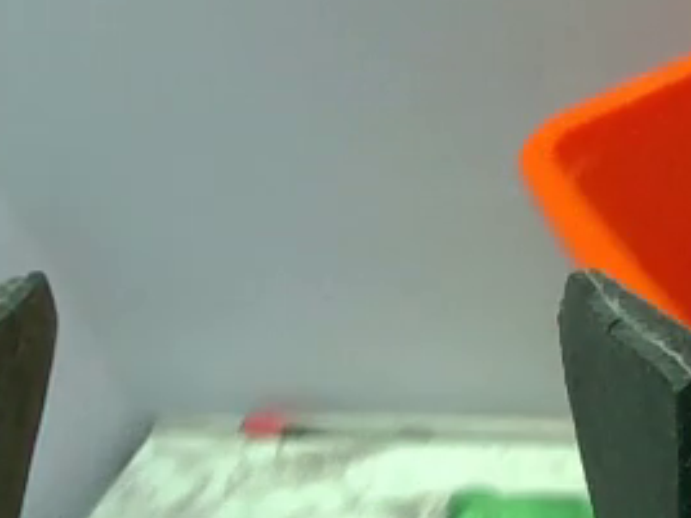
Q: Report the depth value at the spot at (163, 305). In inches, please.
A: 41.5in
Q: what depth is the spot at (424, 452) at
In inches, please.
A: 36.9in
Q: Tell me how far into the scene the spot at (21, 130) sits, measured from the camera. In inches, please.
A: 38.4in
Q: What's the range from the camera to the spot at (509, 117) in inches?
A: 29.0in
